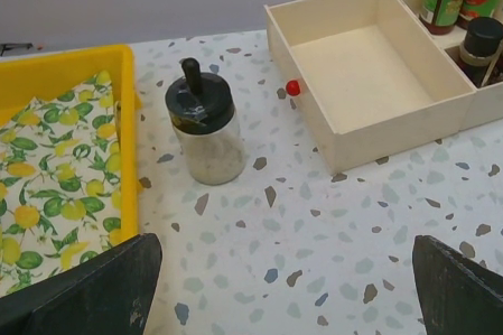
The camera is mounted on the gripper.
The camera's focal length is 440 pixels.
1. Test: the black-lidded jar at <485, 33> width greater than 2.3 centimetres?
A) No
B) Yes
B
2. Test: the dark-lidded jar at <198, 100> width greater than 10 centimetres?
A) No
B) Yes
A
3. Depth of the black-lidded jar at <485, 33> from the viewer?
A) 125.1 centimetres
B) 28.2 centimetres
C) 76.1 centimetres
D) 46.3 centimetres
D
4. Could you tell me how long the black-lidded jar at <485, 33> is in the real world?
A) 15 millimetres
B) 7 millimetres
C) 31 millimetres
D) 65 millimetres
D
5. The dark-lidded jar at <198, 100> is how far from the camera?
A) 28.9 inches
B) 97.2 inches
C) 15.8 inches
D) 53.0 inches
C
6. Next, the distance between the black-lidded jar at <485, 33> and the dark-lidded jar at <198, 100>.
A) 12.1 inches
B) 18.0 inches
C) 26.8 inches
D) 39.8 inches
A
